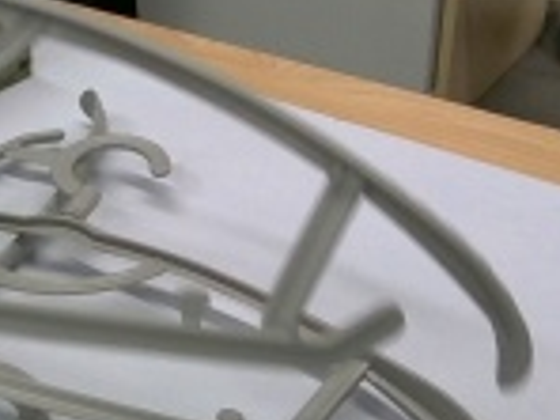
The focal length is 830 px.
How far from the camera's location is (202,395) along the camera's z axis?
331mm

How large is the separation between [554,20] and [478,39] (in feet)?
1.730

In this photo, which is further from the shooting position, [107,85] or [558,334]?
[107,85]

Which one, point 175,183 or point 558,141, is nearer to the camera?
point 175,183

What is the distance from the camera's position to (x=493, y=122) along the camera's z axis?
556 mm

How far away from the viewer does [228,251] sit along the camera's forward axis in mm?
410

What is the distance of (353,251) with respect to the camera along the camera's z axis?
41.1cm

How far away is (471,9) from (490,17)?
110 millimetres

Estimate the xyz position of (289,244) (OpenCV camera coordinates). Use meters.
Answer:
(0.004, 0.017, 0.417)

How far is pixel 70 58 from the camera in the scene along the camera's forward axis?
0.609 meters

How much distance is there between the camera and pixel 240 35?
5.947 ft

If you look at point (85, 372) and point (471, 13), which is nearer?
point (85, 372)

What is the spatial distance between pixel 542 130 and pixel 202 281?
0.895ft

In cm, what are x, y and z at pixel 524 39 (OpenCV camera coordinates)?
(55.7, -39.3, 197.5)

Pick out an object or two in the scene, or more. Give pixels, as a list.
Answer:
- hanger (149, 51)

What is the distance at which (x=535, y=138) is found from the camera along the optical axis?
0.539 metres

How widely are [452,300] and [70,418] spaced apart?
17.6cm

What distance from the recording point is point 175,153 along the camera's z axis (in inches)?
19.30
